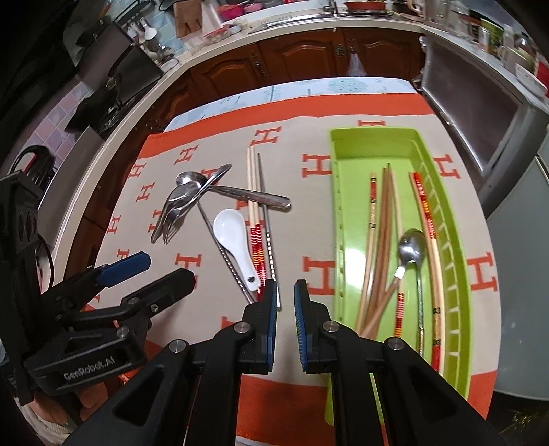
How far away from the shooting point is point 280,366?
0.176 meters

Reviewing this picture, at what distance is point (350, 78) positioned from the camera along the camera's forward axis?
37.5cm

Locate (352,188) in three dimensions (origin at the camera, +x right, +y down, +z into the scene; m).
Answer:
(0.083, -0.057, 0.238)

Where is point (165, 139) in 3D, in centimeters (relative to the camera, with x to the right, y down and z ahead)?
(-30.3, -24.8, 43.8)

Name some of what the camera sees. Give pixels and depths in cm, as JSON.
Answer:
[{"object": "metal spoon", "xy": [412, 250], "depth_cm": 17.8}]

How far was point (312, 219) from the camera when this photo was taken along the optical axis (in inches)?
9.28

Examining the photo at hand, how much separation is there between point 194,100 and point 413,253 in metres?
1.065

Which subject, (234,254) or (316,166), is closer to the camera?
(234,254)

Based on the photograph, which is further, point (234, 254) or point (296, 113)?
point (296, 113)

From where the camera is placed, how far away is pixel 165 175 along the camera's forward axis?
365 millimetres

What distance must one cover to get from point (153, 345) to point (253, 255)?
189 mm

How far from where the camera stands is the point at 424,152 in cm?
18.8

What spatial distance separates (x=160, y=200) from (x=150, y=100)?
52.4cm

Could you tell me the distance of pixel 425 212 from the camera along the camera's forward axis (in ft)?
0.633

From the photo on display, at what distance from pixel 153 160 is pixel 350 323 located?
0.515 metres

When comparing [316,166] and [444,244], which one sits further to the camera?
[316,166]

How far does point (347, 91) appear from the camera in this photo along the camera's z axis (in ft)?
1.149

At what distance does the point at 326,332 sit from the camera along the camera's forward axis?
0.076m
